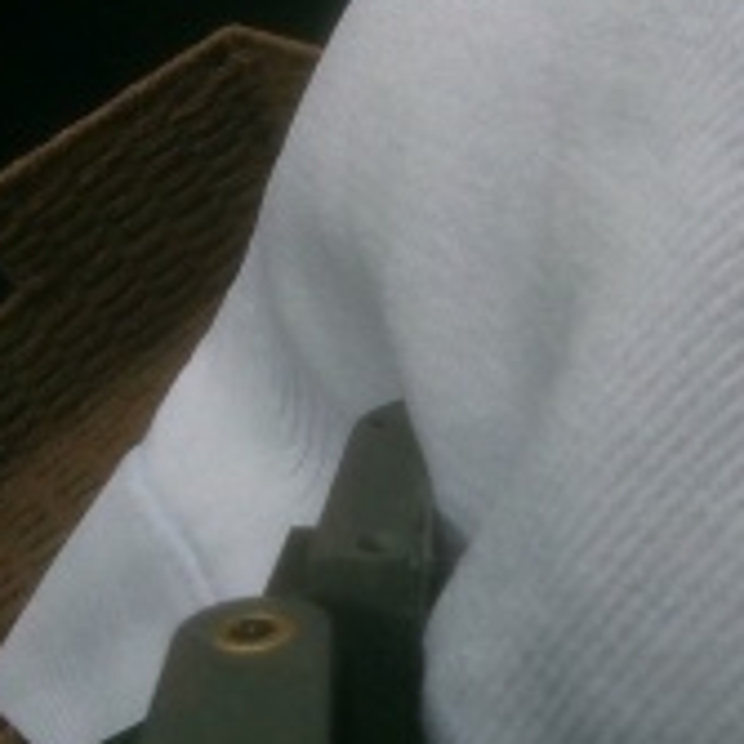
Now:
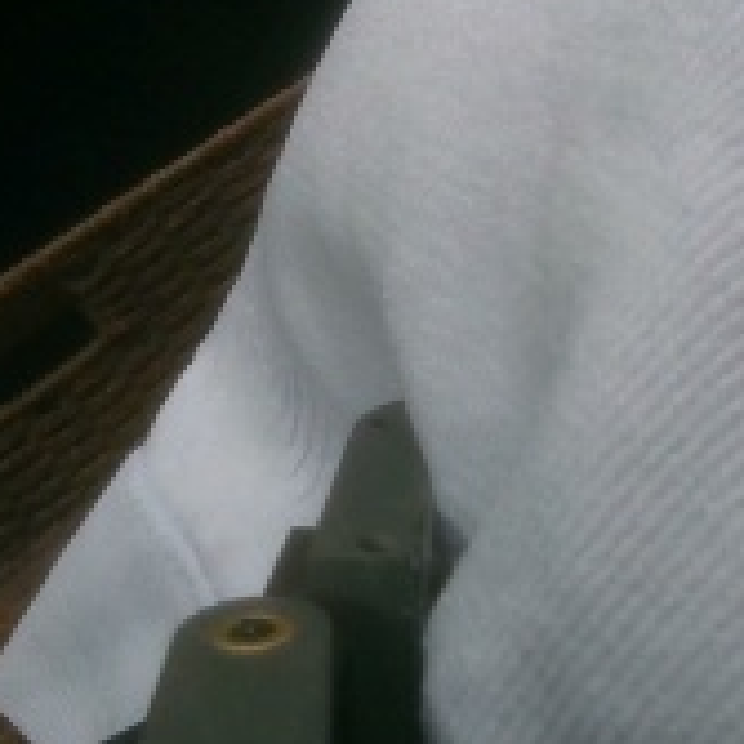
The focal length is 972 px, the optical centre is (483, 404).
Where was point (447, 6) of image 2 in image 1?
moved
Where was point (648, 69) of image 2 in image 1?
moved
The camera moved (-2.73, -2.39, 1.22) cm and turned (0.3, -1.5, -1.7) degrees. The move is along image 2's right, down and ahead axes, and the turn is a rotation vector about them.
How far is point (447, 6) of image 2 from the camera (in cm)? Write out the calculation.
Match in image 1: it moved, so can't triangulate
Depth by eye ~ 9.6 cm
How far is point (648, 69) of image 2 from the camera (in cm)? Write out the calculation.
Match in image 1: it moved, so can't triangulate
Depth by eye ~ 7.4 cm
